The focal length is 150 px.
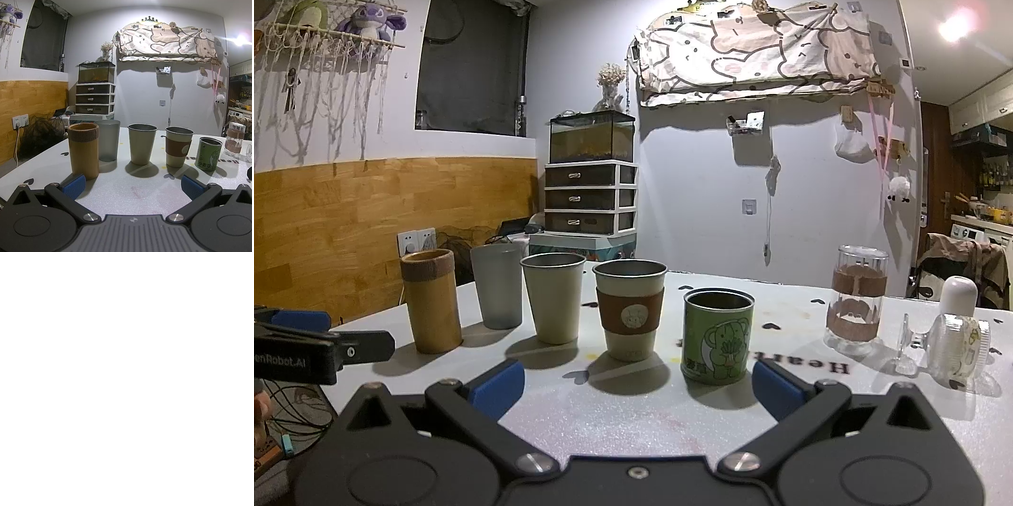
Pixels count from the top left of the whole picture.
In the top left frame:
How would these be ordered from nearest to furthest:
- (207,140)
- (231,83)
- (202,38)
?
(207,140) → (202,38) → (231,83)

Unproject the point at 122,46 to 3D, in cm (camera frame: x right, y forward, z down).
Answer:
(-3.4, 115.3, -71.5)

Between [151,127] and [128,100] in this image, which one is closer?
[151,127]

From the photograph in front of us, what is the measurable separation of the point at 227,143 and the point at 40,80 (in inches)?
49.98

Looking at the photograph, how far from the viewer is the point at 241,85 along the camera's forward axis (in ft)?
7.748

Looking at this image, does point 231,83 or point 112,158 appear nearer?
point 112,158

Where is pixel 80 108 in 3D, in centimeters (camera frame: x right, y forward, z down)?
(-38.9, 118.3, -15.8)

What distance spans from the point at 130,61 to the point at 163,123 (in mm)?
630

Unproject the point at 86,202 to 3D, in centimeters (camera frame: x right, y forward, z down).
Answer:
(-7.2, 22.2, 13.0)

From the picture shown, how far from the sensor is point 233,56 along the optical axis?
1.860 m

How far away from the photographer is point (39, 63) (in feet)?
3.290

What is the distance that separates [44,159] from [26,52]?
989 millimetres

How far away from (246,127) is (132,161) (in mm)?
1326

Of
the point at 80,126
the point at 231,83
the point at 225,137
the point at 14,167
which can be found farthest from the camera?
the point at 231,83

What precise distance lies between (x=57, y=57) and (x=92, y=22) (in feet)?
1.656

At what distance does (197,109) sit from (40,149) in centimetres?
127.5

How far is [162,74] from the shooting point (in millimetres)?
1175

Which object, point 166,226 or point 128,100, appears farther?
point 128,100

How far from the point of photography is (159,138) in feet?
1.974

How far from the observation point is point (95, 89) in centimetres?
113.0

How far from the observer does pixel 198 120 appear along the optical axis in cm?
118.7

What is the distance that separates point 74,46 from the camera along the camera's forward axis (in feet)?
4.230

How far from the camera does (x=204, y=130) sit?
1.190 m
